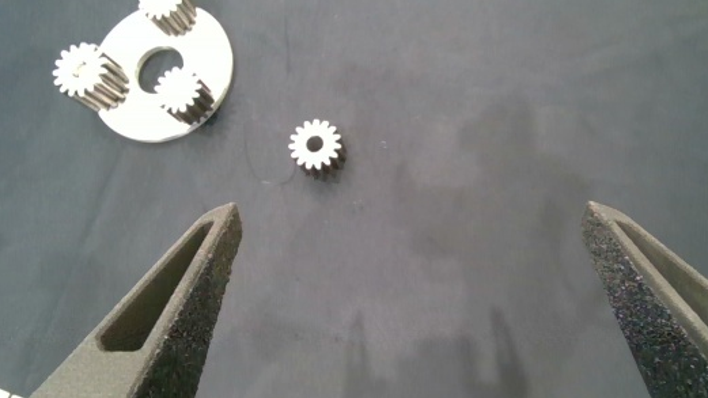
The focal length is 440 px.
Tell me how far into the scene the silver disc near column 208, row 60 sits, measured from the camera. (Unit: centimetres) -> Roughly 39.7 centimetres.
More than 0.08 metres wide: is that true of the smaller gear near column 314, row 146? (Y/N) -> N.
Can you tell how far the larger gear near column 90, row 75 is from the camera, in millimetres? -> Roughly 372 millimetres.
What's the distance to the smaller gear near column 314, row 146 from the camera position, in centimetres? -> Roughly 35.6 centimetres.
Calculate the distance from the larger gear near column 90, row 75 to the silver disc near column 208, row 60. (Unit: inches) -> Roughly 3.8 inches.
